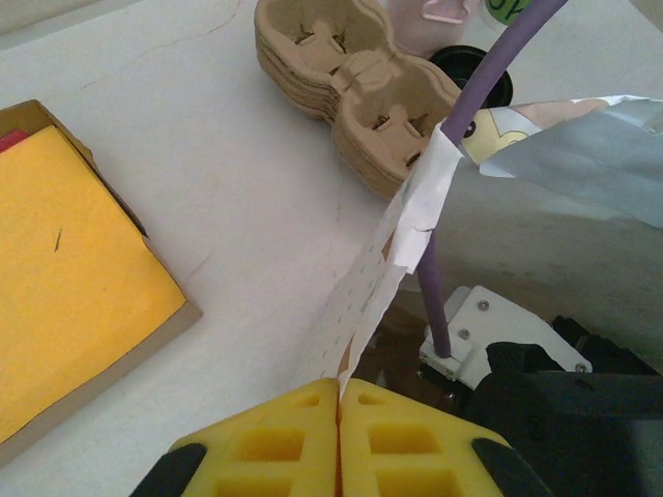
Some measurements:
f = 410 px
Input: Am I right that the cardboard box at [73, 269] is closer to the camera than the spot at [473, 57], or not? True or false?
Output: True
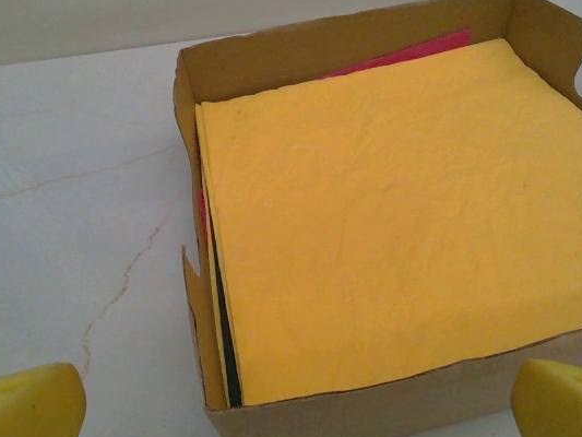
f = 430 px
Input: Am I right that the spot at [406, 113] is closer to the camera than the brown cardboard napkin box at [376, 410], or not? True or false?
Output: False
